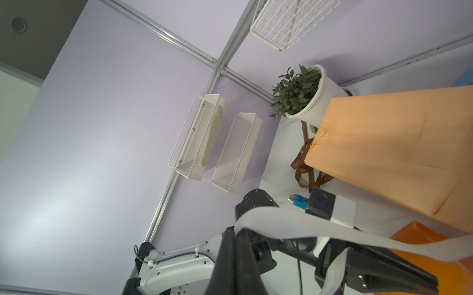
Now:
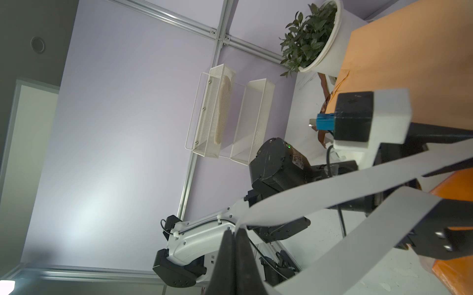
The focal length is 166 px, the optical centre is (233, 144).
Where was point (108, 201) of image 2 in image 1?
[71, 212]
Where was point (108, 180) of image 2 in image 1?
[76, 188]
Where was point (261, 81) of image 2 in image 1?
[251, 115]
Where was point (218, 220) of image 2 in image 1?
[196, 253]
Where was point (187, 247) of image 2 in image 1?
[160, 278]
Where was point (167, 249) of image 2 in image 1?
[138, 278]
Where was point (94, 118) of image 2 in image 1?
[75, 120]
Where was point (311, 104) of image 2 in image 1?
[292, 143]
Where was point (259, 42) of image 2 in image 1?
[253, 79]
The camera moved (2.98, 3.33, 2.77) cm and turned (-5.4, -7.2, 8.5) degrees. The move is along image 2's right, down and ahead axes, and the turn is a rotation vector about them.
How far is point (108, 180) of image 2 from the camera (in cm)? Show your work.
Match in image 1: (76, 188)
Lens distortion: small
Without the rotation = (76, 188) rotated by (5.4, 7.2, -8.5) degrees = (120, 187)
Shift in x = 120 - 108 = 12 px
Pixels from centre = 120 - 233 = -113 px
Depth = (focal length * move right - pixels from centre * move ahead) / shift = (166 * 2.98 - (-113) * 2.77) / 12 = (494.68 - (-313.01)) / 12 = 807.69 / 12 = 67.3 cm
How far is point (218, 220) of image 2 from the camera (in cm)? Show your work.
Match in image 1: (196, 253)
Lens distortion: small, but non-square pixels can throw off triangulation
Depth by eye ~ 31.8 cm
